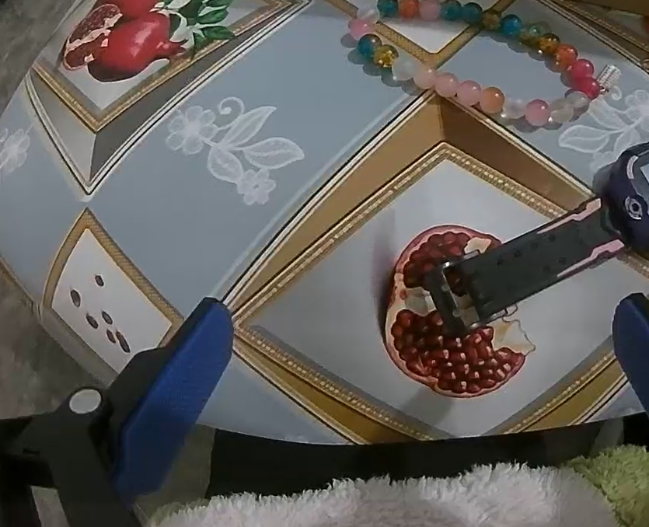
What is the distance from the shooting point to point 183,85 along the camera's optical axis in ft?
0.64

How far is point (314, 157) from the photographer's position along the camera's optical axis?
0.17 metres

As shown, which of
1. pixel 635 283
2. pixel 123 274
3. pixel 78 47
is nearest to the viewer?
pixel 635 283

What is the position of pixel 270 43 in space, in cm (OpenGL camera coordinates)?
(-2.7, 9.4, -19.4)

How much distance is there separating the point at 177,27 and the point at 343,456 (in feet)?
0.67

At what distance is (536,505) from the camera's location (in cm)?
15.5

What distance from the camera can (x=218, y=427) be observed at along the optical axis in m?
0.18

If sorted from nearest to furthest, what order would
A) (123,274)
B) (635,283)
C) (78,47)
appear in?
(635,283) < (123,274) < (78,47)

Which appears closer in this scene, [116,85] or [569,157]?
[569,157]

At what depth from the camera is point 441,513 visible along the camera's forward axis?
0.16 m

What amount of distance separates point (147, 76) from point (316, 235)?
0.368 feet

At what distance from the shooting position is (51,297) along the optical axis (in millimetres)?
200

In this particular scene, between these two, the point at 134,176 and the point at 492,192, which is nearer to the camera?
the point at 492,192

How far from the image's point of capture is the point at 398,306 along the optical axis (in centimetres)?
16.3

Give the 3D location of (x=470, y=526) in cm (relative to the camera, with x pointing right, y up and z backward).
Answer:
(4.8, -10.2, -15.6)

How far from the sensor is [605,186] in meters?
0.15

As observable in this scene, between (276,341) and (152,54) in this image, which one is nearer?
(276,341)

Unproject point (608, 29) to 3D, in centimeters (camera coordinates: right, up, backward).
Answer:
(13.2, 10.8, -17.6)

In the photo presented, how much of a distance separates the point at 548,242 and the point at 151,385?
0.13 m

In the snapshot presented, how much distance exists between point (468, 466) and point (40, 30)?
1.17 m

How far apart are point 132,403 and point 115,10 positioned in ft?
0.73

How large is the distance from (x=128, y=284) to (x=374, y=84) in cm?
12.9

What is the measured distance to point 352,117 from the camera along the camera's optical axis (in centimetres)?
17.8
